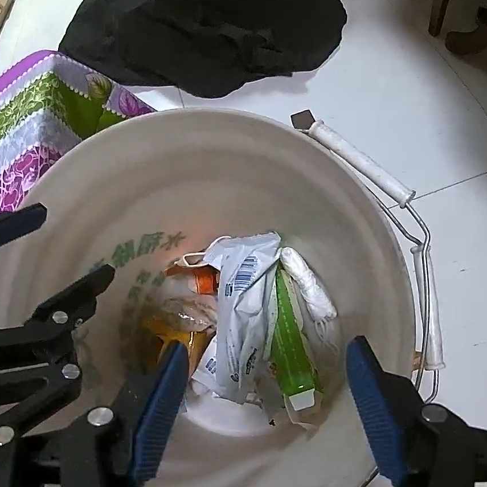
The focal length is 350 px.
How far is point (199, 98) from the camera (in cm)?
89.1
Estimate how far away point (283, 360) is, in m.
0.256
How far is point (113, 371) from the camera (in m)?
0.287
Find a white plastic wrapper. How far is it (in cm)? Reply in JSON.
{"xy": [244, 261], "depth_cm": 26.7}
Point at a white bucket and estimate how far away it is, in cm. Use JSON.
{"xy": [143, 194], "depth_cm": 24.8}
